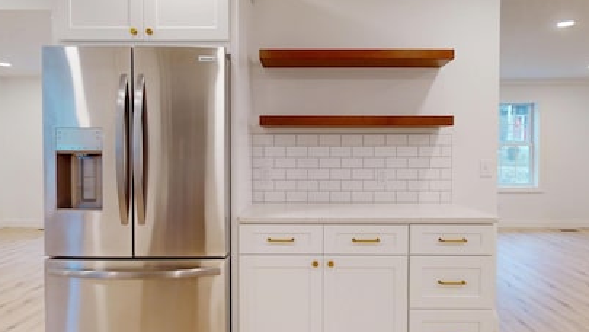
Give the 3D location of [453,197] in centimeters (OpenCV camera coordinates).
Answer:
(106, 21, 283)

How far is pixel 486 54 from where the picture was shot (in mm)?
2788

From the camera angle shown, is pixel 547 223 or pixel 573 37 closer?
pixel 573 37

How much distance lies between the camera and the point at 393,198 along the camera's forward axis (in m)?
2.83

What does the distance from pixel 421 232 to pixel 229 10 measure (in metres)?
1.51

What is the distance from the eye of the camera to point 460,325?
2.22m

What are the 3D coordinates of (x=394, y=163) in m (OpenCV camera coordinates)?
(0.67, -0.02, 2.83)

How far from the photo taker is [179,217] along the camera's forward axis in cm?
210

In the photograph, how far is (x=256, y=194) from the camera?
2836 mm

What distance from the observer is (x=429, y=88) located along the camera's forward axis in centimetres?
282

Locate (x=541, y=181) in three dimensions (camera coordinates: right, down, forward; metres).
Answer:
(4.05, 0.25, 6.88)

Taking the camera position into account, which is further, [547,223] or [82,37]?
[547,223]

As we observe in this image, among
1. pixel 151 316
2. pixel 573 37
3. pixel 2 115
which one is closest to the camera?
pixel 151 316

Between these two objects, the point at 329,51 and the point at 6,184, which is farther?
the point at 6,184

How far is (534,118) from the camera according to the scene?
691cm

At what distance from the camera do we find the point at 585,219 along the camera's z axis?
6874 mm

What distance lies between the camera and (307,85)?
2831 mm

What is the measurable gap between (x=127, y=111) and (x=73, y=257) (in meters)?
0.76

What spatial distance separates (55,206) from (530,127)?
7.06 m

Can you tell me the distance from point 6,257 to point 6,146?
8.74 ft

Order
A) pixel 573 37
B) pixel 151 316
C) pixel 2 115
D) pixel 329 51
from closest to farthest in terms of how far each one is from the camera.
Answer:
pixel 151 316
pixel 329 51
pixel 573 37
pixel 2 115

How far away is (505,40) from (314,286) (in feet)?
12.2

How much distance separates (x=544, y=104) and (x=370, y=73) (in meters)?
5.36
